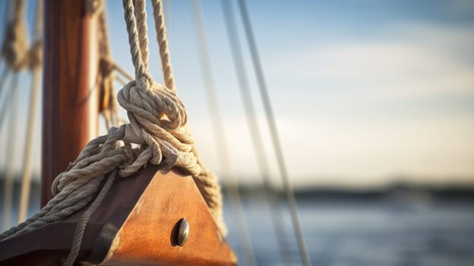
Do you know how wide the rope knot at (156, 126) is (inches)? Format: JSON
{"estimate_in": 3.3}
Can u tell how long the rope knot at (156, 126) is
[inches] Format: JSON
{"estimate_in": 5.5}
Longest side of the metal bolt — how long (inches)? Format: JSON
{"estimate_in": 1.4}
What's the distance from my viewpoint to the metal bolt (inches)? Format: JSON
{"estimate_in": 37.3}
